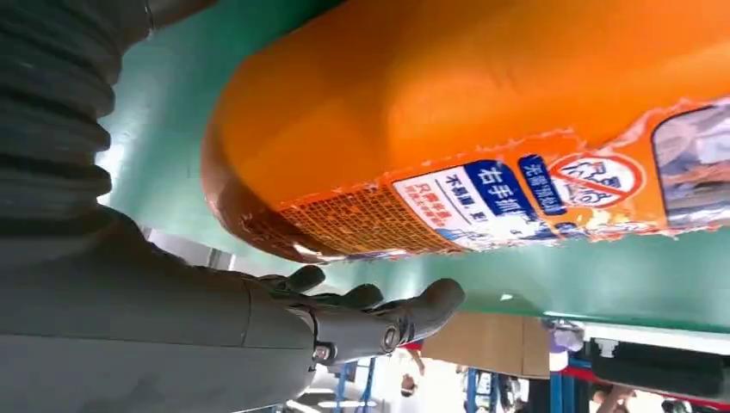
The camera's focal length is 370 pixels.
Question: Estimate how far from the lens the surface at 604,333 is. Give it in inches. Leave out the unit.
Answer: 27

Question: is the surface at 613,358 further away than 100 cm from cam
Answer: No

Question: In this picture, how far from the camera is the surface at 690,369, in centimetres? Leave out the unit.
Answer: 68

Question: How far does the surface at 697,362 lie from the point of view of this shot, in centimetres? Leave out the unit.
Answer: 68

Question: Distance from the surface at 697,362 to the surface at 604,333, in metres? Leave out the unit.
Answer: 0.17

